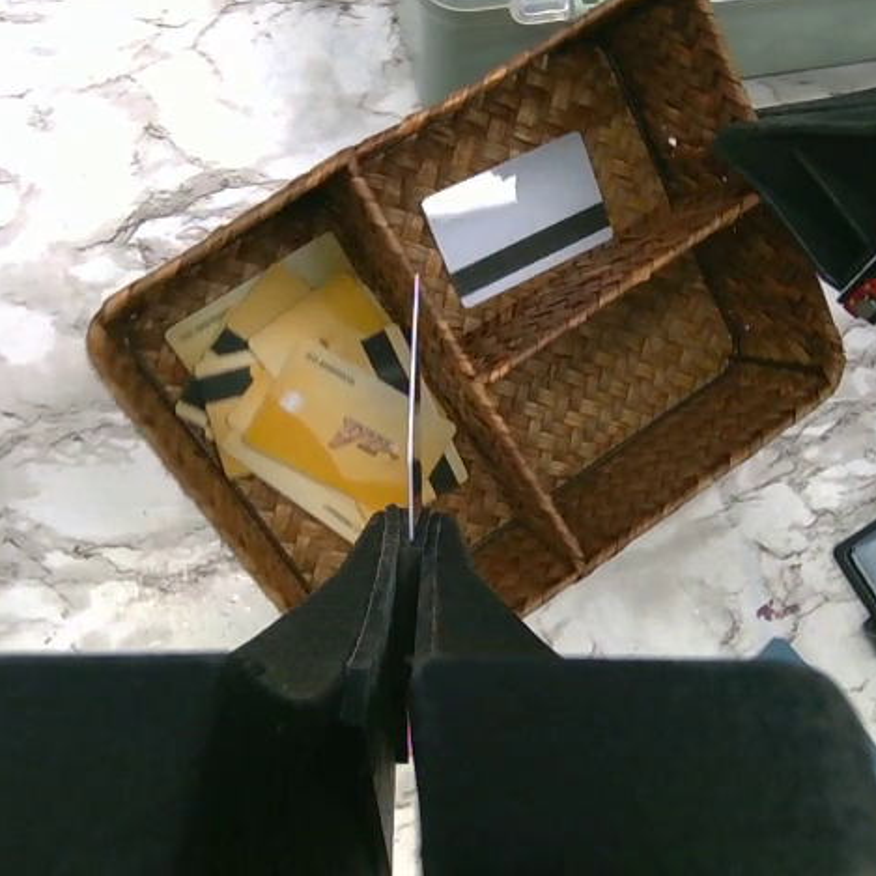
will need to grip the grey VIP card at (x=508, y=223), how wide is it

5.2 cm

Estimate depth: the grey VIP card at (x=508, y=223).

34.9 cm

